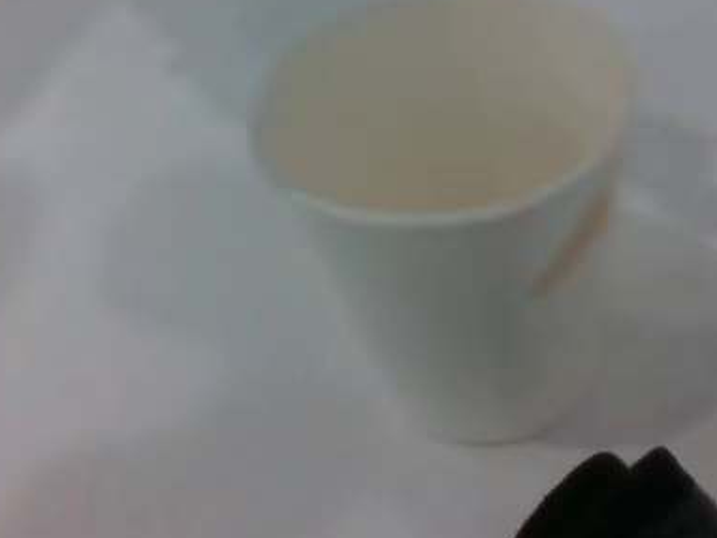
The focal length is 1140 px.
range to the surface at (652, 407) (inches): 9.8
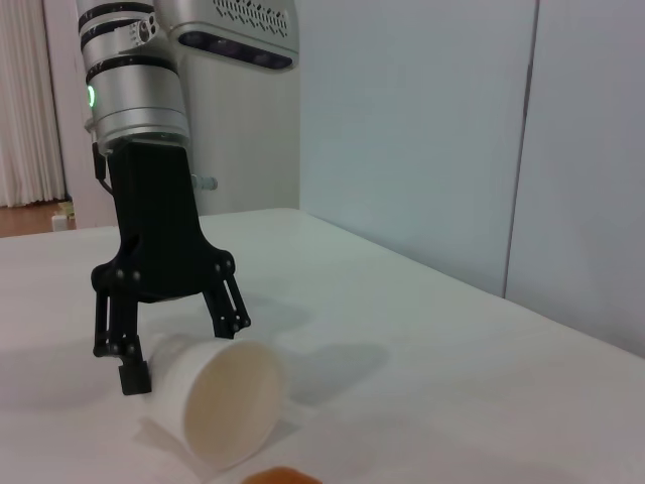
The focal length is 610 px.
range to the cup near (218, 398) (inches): 13.2
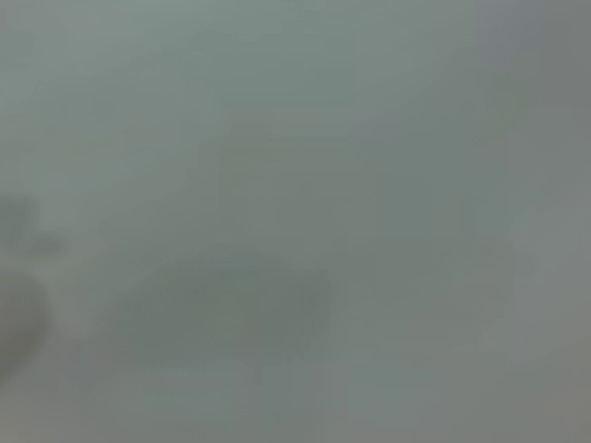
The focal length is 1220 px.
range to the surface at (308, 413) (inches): 13.2
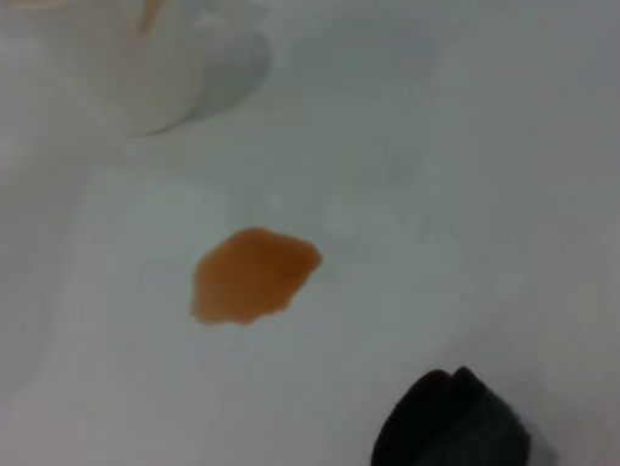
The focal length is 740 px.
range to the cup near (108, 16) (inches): 11.6
